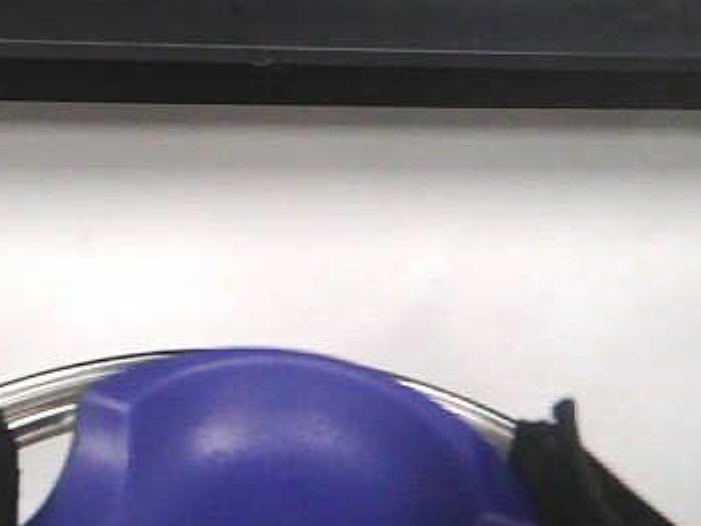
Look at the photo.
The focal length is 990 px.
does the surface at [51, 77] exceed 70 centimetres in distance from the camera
no
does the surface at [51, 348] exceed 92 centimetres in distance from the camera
no
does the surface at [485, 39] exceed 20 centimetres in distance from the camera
yes
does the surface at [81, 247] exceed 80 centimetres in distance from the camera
no
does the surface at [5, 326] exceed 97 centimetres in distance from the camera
no
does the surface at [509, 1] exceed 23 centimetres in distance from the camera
yes
